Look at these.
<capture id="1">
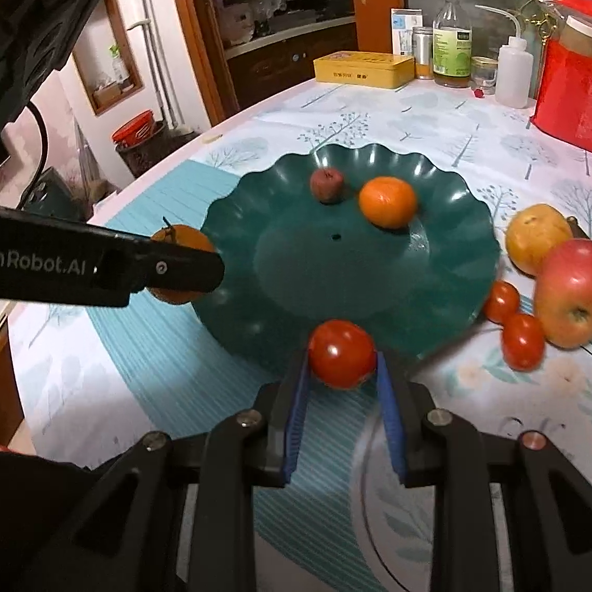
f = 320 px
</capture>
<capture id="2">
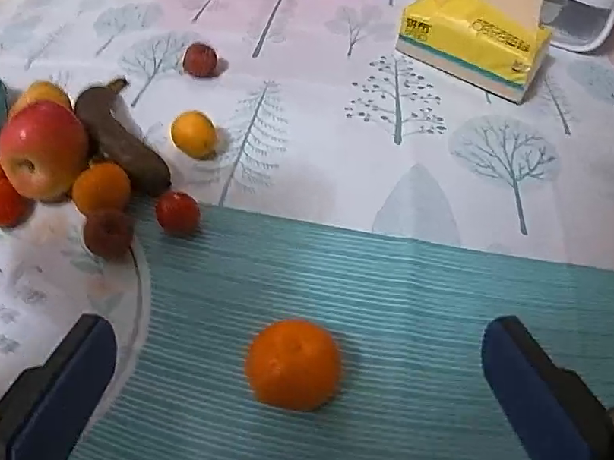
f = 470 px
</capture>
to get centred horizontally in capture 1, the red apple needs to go left.
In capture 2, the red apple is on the left.
